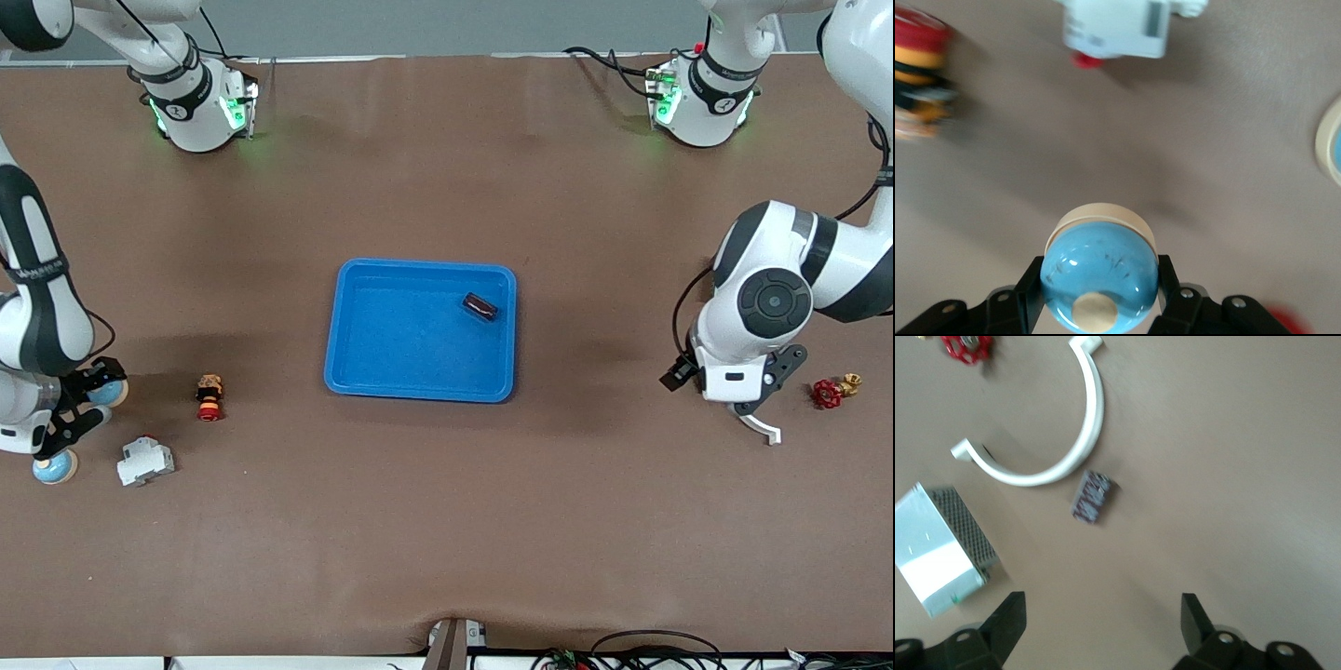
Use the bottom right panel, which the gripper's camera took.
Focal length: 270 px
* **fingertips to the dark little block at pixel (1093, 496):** 12 cm.
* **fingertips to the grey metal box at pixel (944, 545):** 23 cm.
